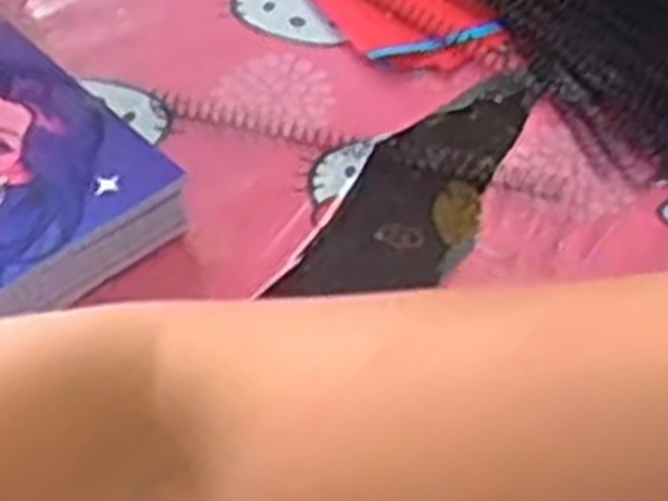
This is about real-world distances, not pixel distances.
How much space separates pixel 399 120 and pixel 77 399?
0.368 m

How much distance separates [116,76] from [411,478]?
0.427 meters

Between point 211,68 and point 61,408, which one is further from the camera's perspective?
point 211,68

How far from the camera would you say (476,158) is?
1.972 feet

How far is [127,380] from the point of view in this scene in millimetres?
282

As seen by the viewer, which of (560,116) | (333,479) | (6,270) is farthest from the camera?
(560,116)

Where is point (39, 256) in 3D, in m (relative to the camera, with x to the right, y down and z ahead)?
(-0.125, 0.002, 0.511)

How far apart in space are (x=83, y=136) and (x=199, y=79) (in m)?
0.098

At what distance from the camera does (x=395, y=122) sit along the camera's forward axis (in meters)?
0.621

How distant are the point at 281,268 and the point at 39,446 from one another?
11.08 inches

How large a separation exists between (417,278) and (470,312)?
0.976 feet

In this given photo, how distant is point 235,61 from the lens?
0.647 meters

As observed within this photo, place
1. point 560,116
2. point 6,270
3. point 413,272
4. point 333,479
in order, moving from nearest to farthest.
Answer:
point 333,479, point 6,270, point 413,272, point 560,116

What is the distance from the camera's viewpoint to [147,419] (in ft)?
0.923

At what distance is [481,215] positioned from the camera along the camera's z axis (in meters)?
0.583

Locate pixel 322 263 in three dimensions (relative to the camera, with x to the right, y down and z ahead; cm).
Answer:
(-0.6, 0.6, 56.0)

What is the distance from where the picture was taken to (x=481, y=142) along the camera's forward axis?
61.0 centimetres

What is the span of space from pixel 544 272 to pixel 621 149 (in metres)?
0.093

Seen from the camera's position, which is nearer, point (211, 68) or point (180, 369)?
point (180, 369)

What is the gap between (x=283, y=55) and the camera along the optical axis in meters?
0.651

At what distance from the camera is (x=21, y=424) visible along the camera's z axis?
0.282 metres

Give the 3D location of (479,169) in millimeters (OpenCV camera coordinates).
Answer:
(72, -40, 598)

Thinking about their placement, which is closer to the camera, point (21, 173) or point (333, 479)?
point (333, 479)
